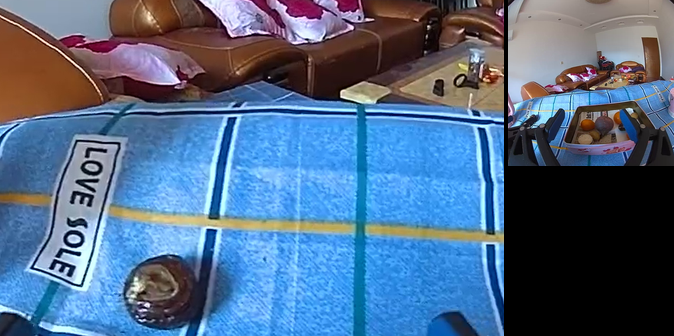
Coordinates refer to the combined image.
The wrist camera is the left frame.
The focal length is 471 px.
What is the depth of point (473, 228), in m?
0.237
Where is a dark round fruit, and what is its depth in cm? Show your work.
Pixel: (162, 293)
Edge pixels: (123, 294), (196, 290)
Size in the image = √((196 - 123)² + (294 - 290)²) = 73 px
Actual size ≈ 3.4 cm
Depth = focal length × actual size / size in the image = 471 × 3.4 / 73 = 21.9 cm
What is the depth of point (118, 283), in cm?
23.5
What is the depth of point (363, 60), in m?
2.349
